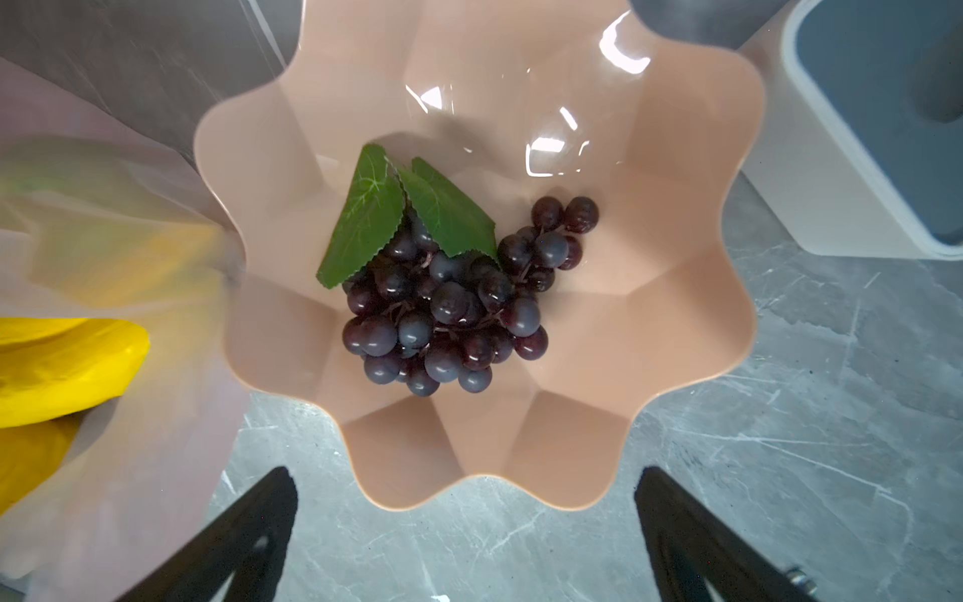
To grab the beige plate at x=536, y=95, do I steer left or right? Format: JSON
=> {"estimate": "right"}
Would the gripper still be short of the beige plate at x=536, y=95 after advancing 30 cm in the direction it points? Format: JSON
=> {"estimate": false}
